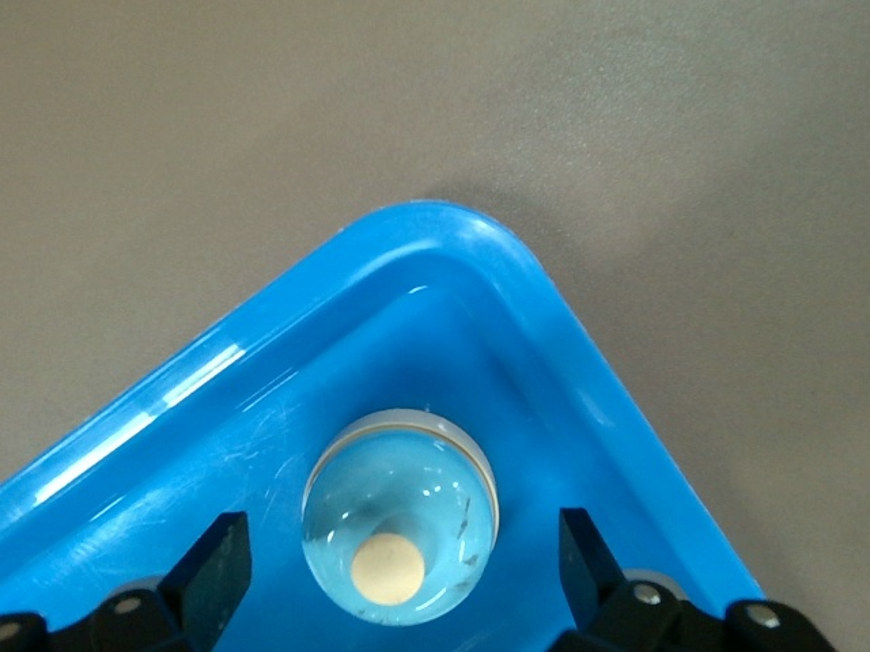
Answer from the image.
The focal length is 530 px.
How much jaw opening does the light blue bell near (x=398, y=516) require in inches? Number only. -> 2.3
How far into the scene is the light blue bell near (x=398, y=516), counting from the camera in inches? Number only. -> 5.6
